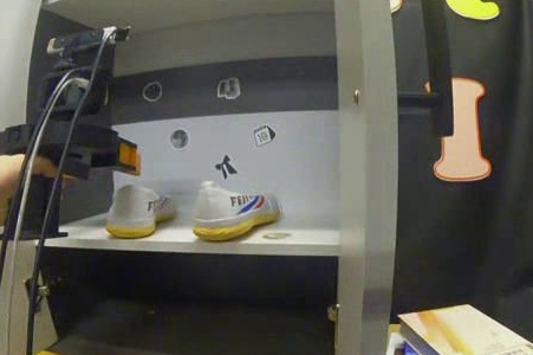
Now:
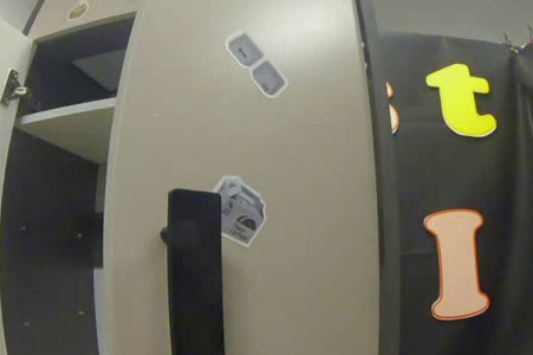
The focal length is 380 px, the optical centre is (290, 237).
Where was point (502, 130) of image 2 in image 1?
[506, 17]
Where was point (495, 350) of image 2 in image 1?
[498, 222]
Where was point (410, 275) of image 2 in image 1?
[409, 134]
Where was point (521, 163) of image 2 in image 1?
[525, 48]
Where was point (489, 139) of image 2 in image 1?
[492, 22]
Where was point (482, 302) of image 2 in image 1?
[485, 167]
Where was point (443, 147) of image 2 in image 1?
[446, 25]
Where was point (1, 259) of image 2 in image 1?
[29, 114]
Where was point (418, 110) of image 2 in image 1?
out of view
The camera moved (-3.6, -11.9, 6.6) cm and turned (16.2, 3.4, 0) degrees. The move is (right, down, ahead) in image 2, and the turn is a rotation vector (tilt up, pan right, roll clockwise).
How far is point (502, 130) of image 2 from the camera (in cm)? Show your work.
In image 1: (506, 17)
Lens distortion: too large to triangulate
Depth ≈ 92.9 cm
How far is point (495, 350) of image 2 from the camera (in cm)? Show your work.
In image 1: (498, 222)
Lens distortion: too large to triangulate
Depth ≈ 85.3 cm
